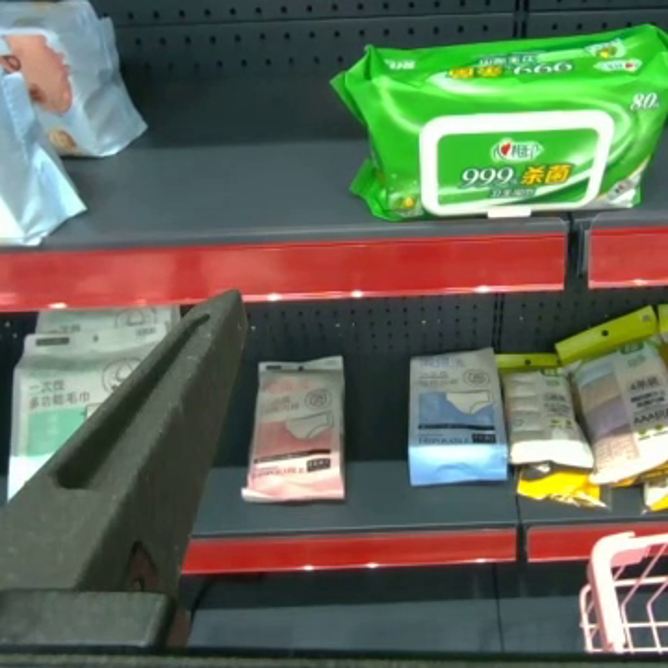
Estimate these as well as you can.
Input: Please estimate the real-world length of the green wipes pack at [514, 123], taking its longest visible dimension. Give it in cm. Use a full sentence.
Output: The overall length of the green wipes pack at [514, 123] works out to 17 cm.
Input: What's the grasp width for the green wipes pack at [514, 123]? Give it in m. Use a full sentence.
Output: Measured across, the green wipes pack at [514, 123] comes to 0.10 m.
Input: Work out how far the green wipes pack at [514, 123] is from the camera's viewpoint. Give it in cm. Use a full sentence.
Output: Seen from the camera, the green wipes pack at [514, 123] lies at a depth of 34 cm.
